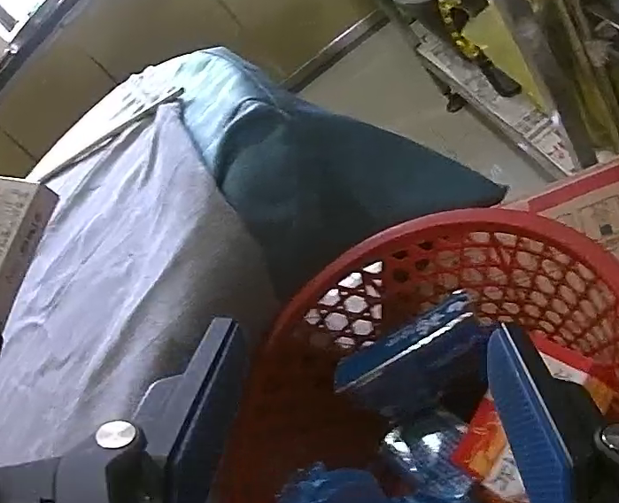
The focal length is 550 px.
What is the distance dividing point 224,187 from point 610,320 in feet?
0.84

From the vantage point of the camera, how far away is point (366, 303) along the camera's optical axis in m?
0.34

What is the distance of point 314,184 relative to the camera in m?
0.40

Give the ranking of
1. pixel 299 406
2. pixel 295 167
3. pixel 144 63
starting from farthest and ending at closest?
pixel 144 63
pixel 295 167
pixel 299 406

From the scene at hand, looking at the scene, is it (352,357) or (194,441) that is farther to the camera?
(352,357)

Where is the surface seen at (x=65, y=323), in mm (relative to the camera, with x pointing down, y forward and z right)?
(64, 423, -204)

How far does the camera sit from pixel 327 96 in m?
1.64

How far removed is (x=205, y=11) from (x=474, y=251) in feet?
4.94

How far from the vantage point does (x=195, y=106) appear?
0.50m

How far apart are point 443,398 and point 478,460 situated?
0.08 m

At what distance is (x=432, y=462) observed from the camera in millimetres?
314

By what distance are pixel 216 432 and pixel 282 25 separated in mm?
1690

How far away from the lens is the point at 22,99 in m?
1.61

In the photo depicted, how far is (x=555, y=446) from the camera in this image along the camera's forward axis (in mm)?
74

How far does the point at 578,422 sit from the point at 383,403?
24.6cm

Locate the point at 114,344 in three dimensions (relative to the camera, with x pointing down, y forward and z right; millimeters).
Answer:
(62, 334, -126)

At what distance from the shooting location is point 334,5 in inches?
63.05

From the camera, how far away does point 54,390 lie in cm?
37.0

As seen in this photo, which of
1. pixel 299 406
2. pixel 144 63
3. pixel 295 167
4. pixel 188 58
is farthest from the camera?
pixel 144 63

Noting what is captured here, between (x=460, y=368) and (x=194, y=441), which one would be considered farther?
(x=460, y=368)

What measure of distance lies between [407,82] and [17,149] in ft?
4.35

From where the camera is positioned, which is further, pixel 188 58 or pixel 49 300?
pixel 188 58

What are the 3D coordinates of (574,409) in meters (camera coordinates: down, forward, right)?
(0.028, 0.083, 0.044)
